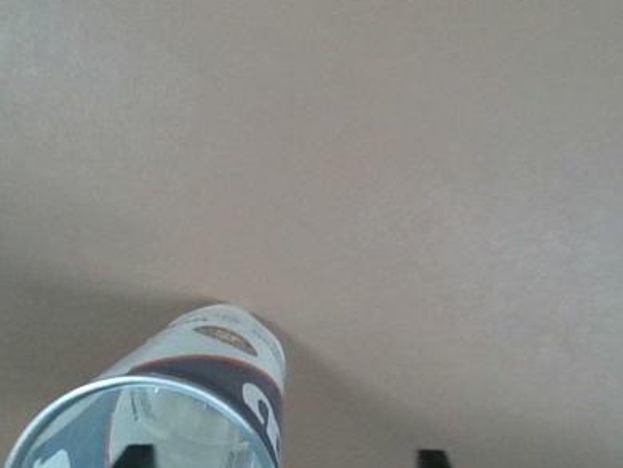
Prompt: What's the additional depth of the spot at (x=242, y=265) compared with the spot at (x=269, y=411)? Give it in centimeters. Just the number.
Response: 15.1

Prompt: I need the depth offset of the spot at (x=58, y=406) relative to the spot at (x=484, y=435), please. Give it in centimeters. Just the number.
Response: -19.4

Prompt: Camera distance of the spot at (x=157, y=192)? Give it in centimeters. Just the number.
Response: 36.8

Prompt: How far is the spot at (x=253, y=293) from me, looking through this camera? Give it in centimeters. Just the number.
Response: 36.9

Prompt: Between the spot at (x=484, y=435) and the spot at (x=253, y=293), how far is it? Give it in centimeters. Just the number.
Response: 16.6

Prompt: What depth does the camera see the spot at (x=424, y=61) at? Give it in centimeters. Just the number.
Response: 37.3

